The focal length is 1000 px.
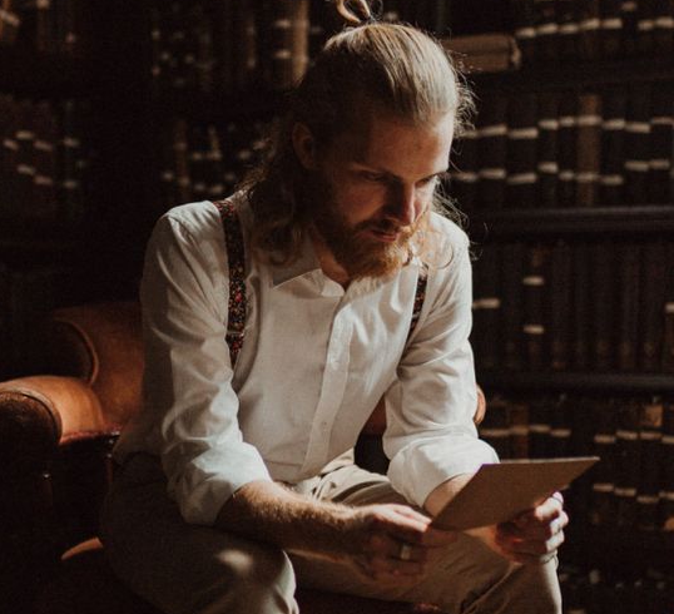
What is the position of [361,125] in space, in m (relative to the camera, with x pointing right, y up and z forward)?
(0.03, 0.23, 1.27)

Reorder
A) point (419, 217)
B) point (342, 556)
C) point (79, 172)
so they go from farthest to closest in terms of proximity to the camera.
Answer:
point (79, 172) → point (419, 217) → point (342, 556)

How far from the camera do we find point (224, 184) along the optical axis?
2.51 metres

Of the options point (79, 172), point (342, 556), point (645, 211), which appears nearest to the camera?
point (342, 556)

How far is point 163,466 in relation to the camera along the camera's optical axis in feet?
4.04

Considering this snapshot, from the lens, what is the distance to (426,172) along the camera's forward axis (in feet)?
4.17

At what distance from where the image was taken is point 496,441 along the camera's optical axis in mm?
2237

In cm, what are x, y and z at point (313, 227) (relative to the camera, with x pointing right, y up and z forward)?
(-3, 11, 140)

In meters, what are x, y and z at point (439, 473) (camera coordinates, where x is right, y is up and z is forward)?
(0.13, -0.22, 1.31)

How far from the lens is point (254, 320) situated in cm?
135

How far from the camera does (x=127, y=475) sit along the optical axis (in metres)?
1.33

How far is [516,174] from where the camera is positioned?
2244 millimetres

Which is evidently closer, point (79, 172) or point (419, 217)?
point (419, 217)

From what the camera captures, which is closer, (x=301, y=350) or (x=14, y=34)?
(x=301, y=350)

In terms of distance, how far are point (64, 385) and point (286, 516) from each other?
0.55 m

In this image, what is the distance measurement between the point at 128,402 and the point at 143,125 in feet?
3.53

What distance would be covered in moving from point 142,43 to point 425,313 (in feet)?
4.58

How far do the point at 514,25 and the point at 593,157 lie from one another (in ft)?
1.28

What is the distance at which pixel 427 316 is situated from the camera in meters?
1.47

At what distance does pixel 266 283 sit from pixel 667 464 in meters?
1.17

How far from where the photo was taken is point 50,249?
2.61 metres

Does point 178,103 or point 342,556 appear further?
point 178,103

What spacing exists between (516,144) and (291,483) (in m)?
1.11
